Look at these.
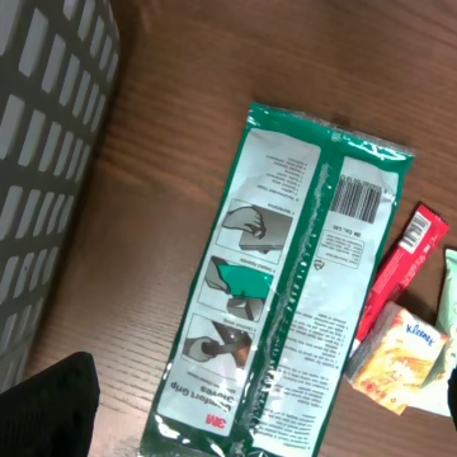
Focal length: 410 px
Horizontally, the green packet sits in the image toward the right.
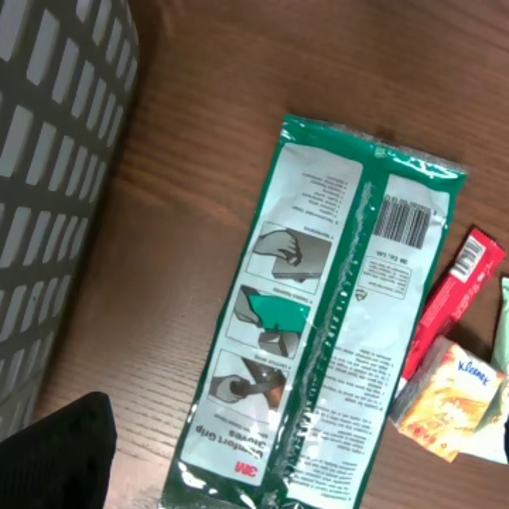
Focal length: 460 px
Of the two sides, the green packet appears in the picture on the right.
